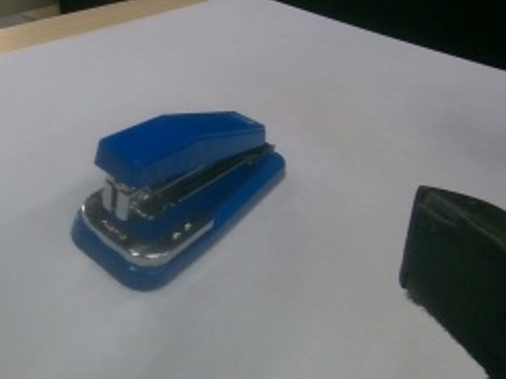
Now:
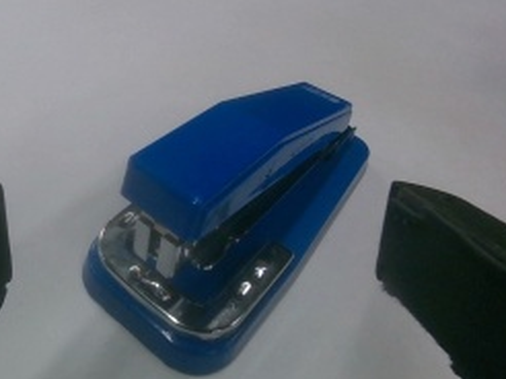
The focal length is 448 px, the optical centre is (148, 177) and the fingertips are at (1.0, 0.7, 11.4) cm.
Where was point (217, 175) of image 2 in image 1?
[151, 151]
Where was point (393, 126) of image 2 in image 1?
[315, 150]
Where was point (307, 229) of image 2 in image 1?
[228, 207]
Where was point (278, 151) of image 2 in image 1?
[195, 143]
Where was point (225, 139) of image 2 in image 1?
[160, 133]
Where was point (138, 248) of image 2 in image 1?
[105, 203]
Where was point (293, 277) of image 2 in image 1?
[215, 238]
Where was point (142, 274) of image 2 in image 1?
[108, 223]
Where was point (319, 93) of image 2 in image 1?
[242, 118]
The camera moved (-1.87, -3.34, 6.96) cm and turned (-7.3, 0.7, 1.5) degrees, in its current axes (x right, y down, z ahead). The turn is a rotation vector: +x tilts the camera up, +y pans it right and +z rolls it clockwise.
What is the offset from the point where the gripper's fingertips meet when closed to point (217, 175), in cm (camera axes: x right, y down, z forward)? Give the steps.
Same point in image 1: (151, 151)
Lens distortion: small
Corrected for the turn = (151, 151) rotated by (7.3, -0.7, -1.5) degrees = (144, 93)
Shift in y = 93 - 175 = -82 px
Pixels from centre = 93 - 177 = -84 px
Depth = (focal length * move down - pixels from centre * move ahead) / shift = (448 * (-3.34) - (-84) * 6.96) / (-82) = (-1496.32 - (-584.64)) / (-82) = -911.68 / (-82) = 11.1 cm
Right of the camera = (x - centre x) * depth / focal length = (217 - 148) * 11.1 / 448 = 1.7 cm
Down from the camera = (y - centre y) * depth / focal length = (175 - 177) * 11.1 / 448 = 0.0 cm
From the fingertips = (right, down, depth) - fingertips = (1.7, 0.0, 11.1) - (1.0, 0.7, 11.4) = (0.7, -0.7, -0.3) cm
Between the fingers? yes
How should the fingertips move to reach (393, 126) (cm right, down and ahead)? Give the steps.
Same point in image 1: (315, 150)
Lens distortion: small
Corrected for the turn = (315, 150) rotated by (7.3, -0.7, -1.5) degrees = (310, 88)
Shift in x = 310 - 393 = -83 px
Pixels from centre = 310 - 148 = 162 px
Depth = (focal length * move right - pixels from centre * move ahead) / shift = (448 * (-1.87) - 162 * 6.96) / (-83) = (-837.76 - 1127.52) / (-83) = -1965.28 / (-83) = 23.7 cm
Right of the camera = (x - centre x) * depth / focal length = (393 - 148) * 23.7 / 448 = 13.0 cm
Down from the camera = (y - centre y) * depth / focal length = (126 - 177) * 23.7 / 448 = -2.7 cm
From the fingertips = (right, down, depth) - fingertips = (13.0, -2.7, 23.7) - (1.0, 0.7, 11.4) = (12.0, -3.4, 12.3) cm
Between the fingers? no
